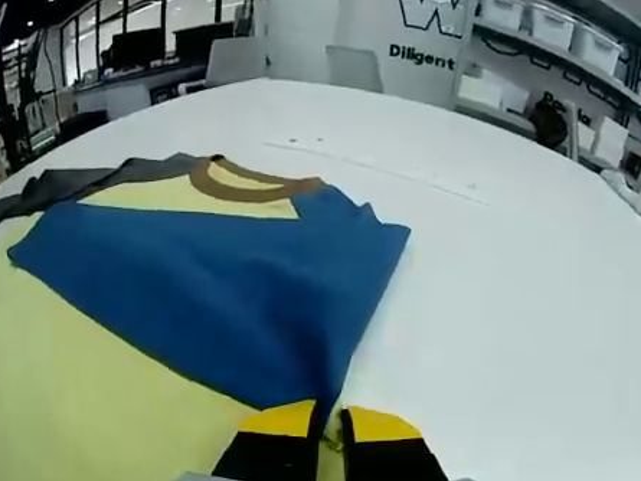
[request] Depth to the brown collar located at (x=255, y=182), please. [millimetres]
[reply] The camera is 273 mm from the brown collar located at (x=255, y=182).
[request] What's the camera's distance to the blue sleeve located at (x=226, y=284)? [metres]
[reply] That's 0.156 m.
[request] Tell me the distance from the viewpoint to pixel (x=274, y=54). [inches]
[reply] 83.2 in or so.
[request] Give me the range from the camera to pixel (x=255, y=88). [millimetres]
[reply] It's roughly 770 mm from the lens.
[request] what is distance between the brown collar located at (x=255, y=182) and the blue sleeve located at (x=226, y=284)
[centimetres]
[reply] Roughly 14.1 cm in a straight line.
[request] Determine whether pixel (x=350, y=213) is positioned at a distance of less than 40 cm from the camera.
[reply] Yep
